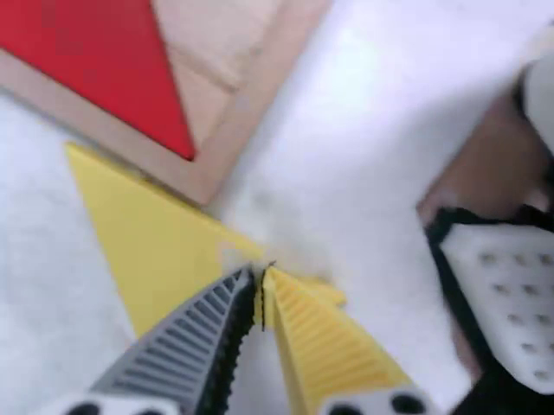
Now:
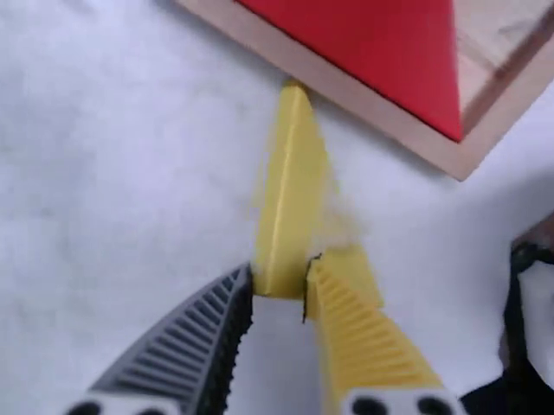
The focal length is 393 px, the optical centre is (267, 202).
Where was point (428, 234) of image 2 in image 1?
[352, 214]
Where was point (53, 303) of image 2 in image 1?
out of view
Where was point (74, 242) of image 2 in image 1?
out of view
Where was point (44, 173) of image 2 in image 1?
out of view
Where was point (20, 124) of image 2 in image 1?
out of view
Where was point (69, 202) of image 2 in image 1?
out of view
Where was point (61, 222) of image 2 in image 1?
out of view
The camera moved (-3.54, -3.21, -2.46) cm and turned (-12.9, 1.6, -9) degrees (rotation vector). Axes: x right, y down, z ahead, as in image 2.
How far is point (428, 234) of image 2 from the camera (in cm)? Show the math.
Same point in image 1: (352, 214)
Lens distortion: small
Corrected for the turn = (352, 214) rotated by (12.9, -1.6, 9) degrees = (346, 138)
Disparity in y = 138 − 234 = -96 px
Pixels from centre = 138 − 202 = -64 px
Depth = (focal length × move down − pixels from centre × move ahead) ÷ disparity = (393 × (-3.21) − (-64) × (-2.46)) ÷ (-96) = (-1261.53 − 157.44) ÷ (-96) = -1418.97 ÷ (-96) = 14.8 cm
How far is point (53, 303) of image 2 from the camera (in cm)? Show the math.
Same point in image 1: out of view, so can't triangulate
Depth ≈ 16.4 cm
